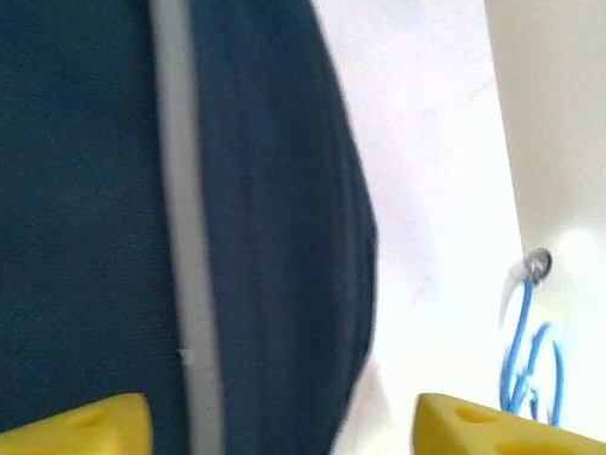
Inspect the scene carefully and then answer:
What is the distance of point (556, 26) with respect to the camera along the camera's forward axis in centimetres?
52.5

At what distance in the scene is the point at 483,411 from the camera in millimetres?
82

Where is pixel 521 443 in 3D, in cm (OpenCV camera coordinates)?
(3.3, 3.3, 7.2)

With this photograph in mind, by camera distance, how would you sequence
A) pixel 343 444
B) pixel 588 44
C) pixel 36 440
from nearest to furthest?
pixel 36 440
pixel 343 444
pixel 588 44

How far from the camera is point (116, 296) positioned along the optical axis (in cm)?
14.1

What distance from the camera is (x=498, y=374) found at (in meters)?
0.495

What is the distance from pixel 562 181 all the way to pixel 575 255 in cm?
8.9

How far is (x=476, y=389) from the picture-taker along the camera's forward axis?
464mm

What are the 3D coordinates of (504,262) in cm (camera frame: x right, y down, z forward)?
(21.4, 3.8, 51.3)

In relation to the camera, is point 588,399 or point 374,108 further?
point 588,399

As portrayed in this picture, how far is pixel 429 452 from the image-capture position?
0.085m

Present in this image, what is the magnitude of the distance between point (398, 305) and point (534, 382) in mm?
258

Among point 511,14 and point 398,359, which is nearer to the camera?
point 398,359

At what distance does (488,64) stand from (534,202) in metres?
0.181

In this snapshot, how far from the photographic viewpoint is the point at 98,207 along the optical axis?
0.140 m

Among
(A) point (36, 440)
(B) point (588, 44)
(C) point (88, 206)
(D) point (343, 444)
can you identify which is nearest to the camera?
(A) point (36, 440)

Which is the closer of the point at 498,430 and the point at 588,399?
the point at 498,430

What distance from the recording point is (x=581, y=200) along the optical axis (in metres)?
0.549

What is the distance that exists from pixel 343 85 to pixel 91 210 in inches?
10.32

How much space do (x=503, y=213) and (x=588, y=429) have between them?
324mm

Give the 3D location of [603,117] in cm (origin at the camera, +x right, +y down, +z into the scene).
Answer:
(31.5, -11.5, 51.7)

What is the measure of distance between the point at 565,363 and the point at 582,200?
211 millimetres

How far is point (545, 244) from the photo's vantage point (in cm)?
58.7
